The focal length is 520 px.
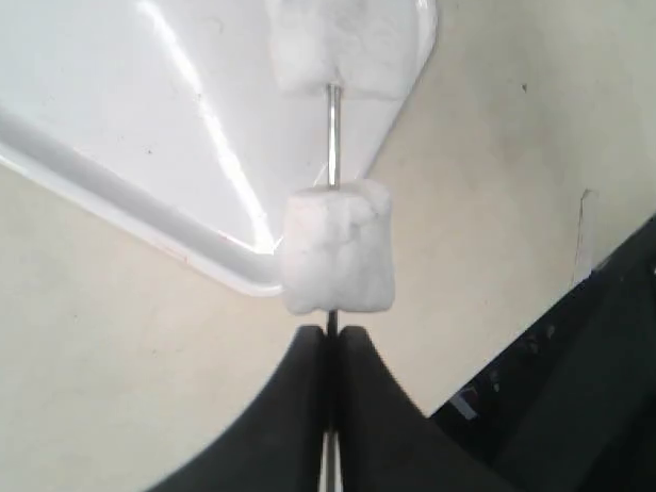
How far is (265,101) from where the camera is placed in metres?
0.26

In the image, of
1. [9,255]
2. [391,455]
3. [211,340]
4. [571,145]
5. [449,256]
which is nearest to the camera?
[391,455]

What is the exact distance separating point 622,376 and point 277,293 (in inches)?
12.28

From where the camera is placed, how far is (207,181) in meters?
0.25

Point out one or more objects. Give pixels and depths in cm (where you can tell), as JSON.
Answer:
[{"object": "tray", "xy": [117, 98], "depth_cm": 22.6}, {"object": "skewer", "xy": [331, 135]}]

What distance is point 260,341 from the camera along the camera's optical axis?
0.898 ft

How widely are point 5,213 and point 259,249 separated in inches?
4.31

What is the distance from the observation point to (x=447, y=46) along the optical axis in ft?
1.02

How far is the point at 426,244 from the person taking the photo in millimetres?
320

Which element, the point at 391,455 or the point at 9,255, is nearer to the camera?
the point at 391,455

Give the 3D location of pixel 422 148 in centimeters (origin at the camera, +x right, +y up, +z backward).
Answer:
(5.6, 5.8, -31.1)

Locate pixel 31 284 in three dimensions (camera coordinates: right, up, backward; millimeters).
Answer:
(-123, -16, -220)

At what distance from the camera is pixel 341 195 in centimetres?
10.9

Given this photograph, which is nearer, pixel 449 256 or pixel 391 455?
pixel 391 455

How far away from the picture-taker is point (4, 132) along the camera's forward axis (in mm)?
207

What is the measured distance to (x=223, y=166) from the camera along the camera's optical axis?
25.2 cm

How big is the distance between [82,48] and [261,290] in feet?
0.44

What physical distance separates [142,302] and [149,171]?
0.06 m
